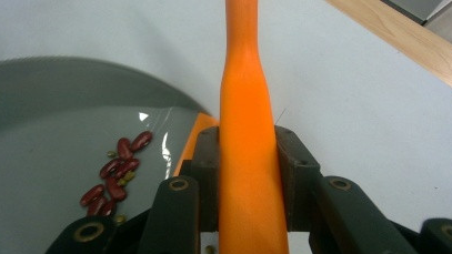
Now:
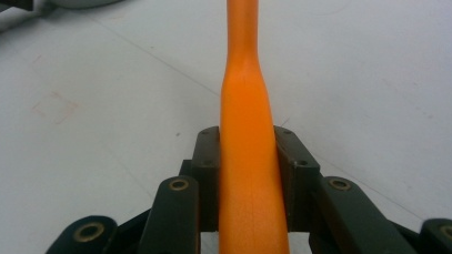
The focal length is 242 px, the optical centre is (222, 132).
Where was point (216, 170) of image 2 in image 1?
on the gripper
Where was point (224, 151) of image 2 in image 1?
moved
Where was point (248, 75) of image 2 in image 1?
moved
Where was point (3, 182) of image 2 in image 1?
out of view
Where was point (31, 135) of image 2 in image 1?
out of view
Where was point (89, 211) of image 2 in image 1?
out of view
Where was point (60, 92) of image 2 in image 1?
out of view
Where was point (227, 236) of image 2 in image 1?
on the gripper
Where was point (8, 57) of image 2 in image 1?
out of view
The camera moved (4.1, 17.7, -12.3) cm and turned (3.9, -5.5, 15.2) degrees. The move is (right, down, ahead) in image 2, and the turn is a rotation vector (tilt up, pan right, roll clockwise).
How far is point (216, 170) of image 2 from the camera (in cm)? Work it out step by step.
Same point in image 1: it moves with the camera, so can't triangulate
Depth: about 7.7 cm
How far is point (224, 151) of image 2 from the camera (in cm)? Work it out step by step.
Same point in image 1: it moved, so can't triangulate
Depth: about 9.0 cm
